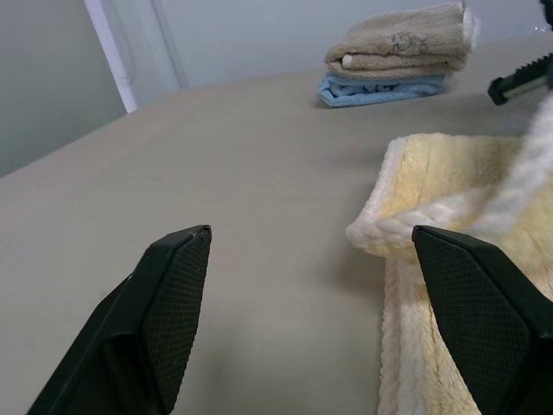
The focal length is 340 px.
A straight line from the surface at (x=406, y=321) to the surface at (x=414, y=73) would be 0.317 metres long.
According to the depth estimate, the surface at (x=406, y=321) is 0.139 metres from the camera.
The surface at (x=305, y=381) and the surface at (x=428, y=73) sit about 0.355 metres from each other.
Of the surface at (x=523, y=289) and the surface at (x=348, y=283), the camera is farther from the surface at (x=348, y=283).
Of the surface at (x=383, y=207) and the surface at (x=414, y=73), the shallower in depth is the surface at (x=383, y=207).
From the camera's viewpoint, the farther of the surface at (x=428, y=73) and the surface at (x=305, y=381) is the surface at (x=428, y=73).
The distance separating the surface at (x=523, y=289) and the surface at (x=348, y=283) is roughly 0.108 metres.
